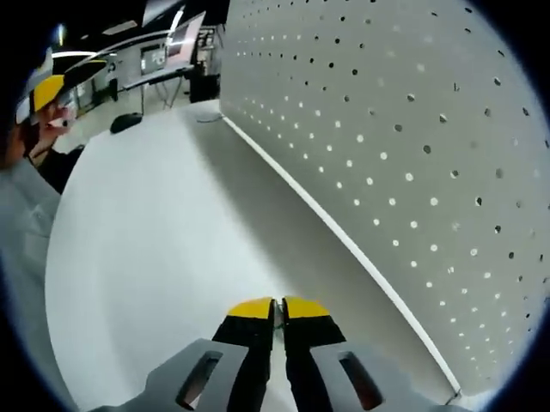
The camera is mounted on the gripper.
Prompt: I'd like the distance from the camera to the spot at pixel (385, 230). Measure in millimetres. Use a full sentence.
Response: The spot at pixel (385, 230) is at a depth of 136 millimetres.

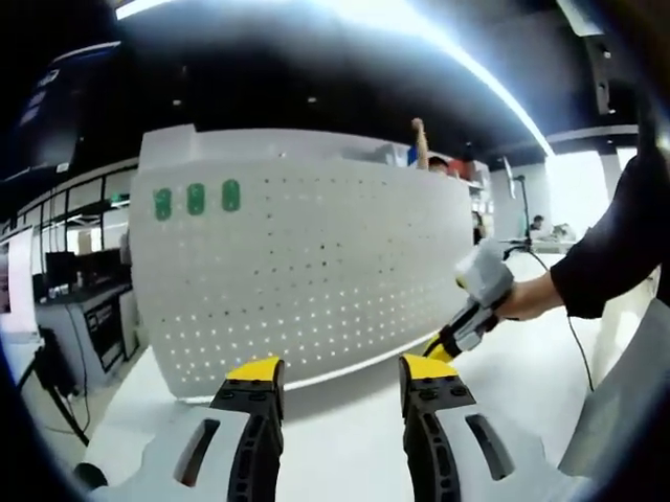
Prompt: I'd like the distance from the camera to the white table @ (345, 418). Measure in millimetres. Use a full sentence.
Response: The white table @ (345, 418) is at a depth of 245 millimetres.

